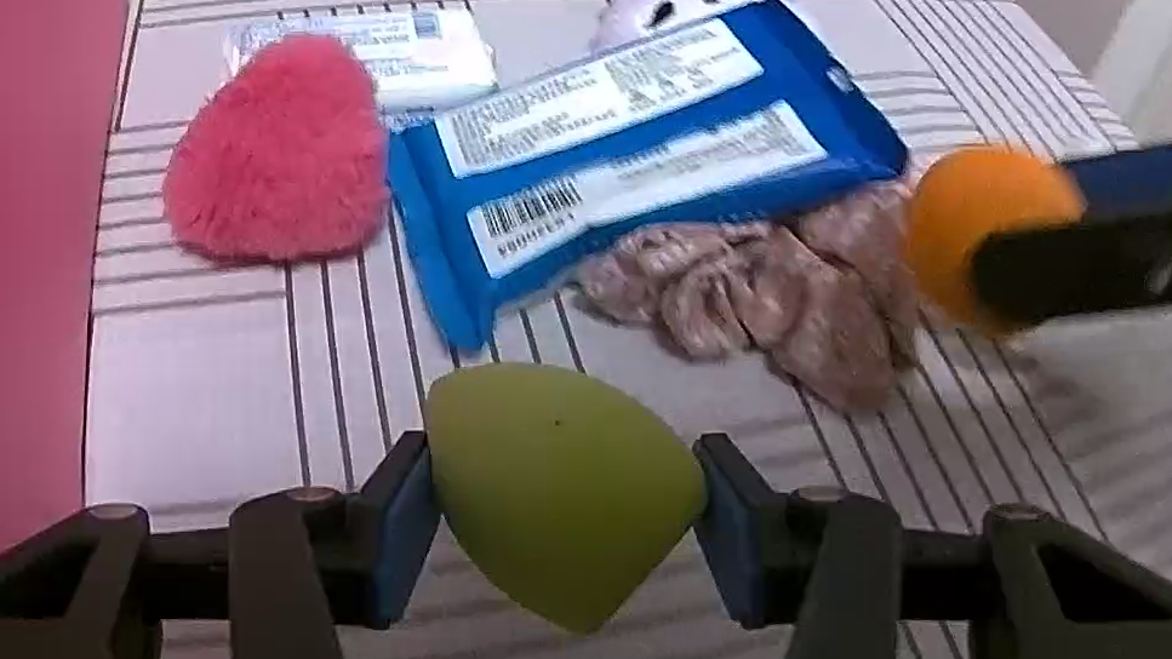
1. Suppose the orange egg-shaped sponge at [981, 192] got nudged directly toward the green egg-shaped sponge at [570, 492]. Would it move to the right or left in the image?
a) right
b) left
b
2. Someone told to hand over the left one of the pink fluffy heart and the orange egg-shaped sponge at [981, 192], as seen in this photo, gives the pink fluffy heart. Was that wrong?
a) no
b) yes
a
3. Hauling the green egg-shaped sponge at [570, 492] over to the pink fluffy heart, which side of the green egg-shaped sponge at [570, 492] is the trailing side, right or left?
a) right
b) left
a
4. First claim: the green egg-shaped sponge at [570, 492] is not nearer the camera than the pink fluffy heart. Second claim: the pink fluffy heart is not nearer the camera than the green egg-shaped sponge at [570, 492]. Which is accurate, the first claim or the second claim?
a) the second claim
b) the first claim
a
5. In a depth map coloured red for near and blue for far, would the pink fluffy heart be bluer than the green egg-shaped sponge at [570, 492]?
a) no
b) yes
b
